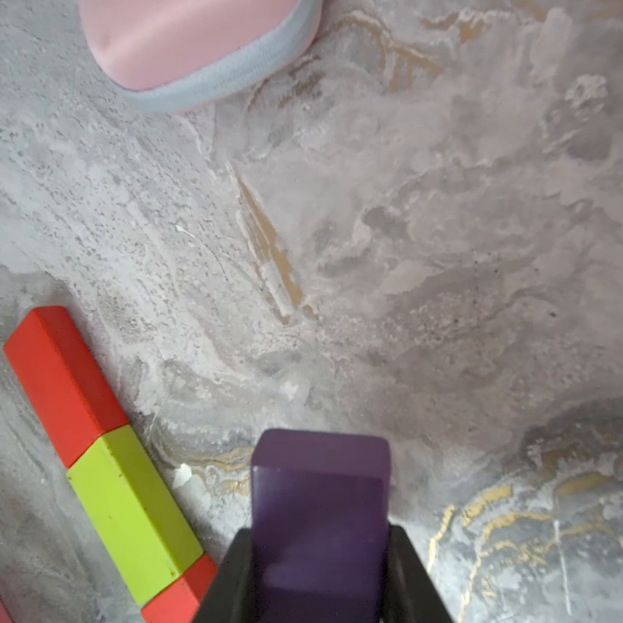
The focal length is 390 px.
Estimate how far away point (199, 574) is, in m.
0.15
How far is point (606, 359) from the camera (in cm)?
10.7
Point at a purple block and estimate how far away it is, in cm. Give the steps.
Pixel: (319, 474)
Endpoints: (254, 556), (385, 556)
Span in pixels = 385 − 254 = 131 px
Actual span ≈ 2.7 cm
Depth = focal length × actual span / span in pixels = 390 × 2.7 / 131 = 8.0 cm
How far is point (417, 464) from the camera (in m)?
0.13
